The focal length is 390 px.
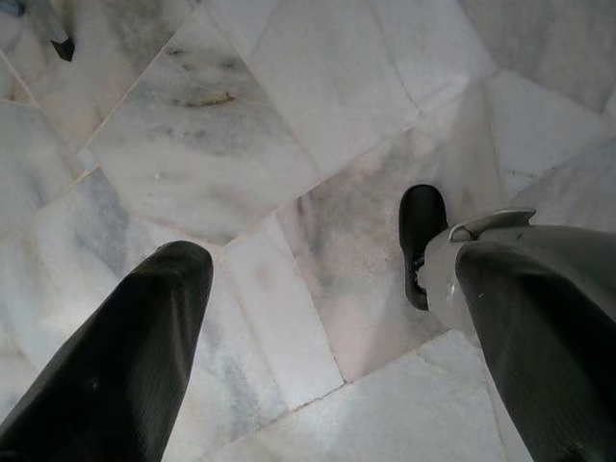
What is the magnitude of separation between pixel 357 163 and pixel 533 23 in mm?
324

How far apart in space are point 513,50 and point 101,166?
70.3 cm

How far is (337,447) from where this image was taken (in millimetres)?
689

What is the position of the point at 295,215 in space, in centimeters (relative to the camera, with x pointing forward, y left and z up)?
(65.3, 2.7, 2.5)

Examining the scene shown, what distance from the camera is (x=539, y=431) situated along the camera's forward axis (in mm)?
71

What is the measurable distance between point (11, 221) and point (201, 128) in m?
0.429

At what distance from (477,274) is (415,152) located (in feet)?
1.814

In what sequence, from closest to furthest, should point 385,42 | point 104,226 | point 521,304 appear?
point 521,304 → point 385,42 → point 104,226

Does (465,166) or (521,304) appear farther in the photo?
(465,166)

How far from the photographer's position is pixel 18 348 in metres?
0.784

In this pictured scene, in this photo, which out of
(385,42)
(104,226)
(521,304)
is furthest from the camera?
(104,226)

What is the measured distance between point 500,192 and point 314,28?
0.387 m

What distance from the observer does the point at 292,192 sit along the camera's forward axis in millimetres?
650

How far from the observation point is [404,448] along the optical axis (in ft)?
2.194

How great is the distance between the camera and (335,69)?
617mm

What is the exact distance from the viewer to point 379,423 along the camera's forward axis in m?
0.671

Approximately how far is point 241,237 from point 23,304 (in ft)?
1.565

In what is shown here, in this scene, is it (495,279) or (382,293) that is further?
(382,293)

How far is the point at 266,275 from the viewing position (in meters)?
0.674

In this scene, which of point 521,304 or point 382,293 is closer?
point 521,304

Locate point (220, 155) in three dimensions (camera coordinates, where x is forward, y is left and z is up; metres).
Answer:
(0.660, 0.154, 0.126)

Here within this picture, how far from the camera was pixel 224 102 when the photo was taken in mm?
648

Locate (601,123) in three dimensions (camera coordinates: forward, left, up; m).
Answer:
(0.572, -0.424, 0.156)
